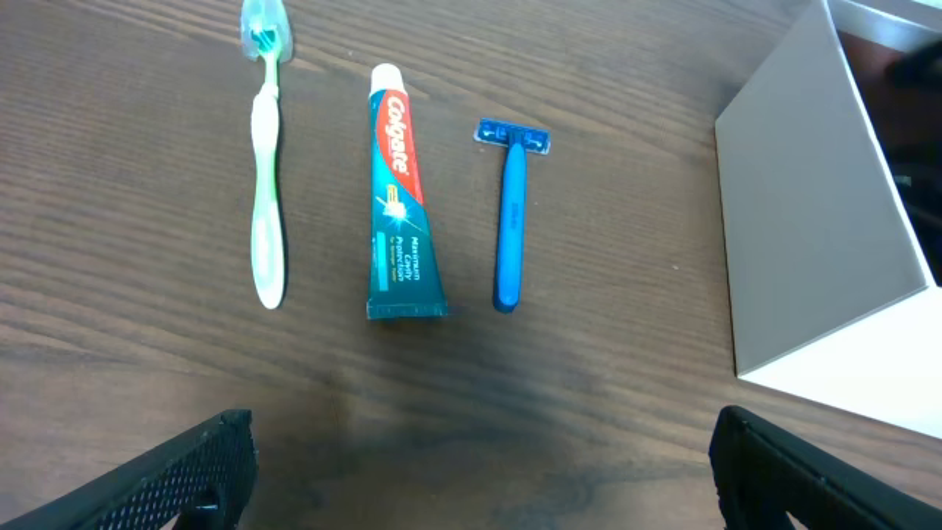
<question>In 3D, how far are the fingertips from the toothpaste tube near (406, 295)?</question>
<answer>approximately 0.114 m</answer>
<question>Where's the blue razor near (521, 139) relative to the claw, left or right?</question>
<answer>right</answer>
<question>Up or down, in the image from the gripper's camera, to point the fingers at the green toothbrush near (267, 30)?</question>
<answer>up</answer>
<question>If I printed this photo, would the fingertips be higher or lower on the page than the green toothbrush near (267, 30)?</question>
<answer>lower</answer>
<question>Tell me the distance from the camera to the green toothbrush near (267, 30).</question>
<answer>approximately 0.258 m</answer>
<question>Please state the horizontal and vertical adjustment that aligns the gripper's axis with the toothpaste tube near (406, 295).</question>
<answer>left 0.028 m; down 0.028 m</answer>
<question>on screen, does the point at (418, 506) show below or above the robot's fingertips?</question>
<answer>below</answer>
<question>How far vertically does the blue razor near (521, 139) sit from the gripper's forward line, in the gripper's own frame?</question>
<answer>up 0.019 m</answer>
